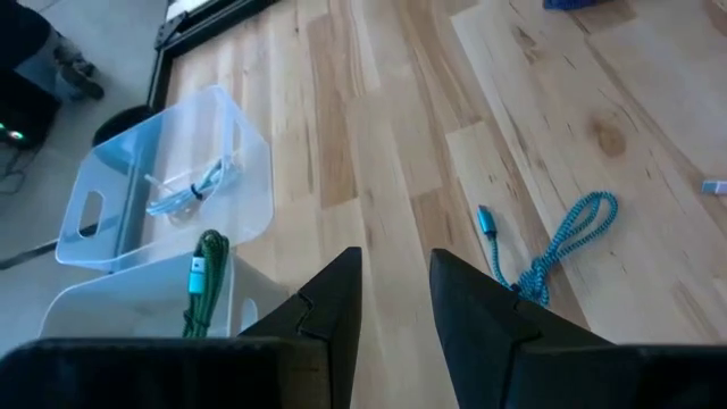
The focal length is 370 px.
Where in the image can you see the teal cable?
[558,245]

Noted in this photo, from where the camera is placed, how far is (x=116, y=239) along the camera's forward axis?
394 millimetres

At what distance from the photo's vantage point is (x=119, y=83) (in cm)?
276.9

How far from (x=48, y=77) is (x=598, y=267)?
12.552 ft

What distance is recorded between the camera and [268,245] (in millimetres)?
349

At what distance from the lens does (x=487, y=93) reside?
12.78 inches

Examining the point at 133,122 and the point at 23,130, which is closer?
the point at 133,122

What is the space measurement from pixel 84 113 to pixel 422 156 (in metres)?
3.371

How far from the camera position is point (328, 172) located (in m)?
0.359

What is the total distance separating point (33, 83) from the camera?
2.786m

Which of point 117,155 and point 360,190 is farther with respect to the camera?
point 117,155

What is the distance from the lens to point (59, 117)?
295.4cm

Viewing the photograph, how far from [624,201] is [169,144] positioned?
0.506 meters

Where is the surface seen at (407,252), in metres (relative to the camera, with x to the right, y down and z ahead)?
(0.032, 0.035, 0.290)

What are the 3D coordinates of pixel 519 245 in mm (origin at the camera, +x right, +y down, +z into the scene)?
(108, 27, 259)

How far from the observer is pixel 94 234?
382 mm

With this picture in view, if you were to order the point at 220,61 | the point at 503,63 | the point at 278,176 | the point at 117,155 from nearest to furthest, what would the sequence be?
the point at 503,63 < the point at 278,176 < the point at 117,155 < the point at 220,61

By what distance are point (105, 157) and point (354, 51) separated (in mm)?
305
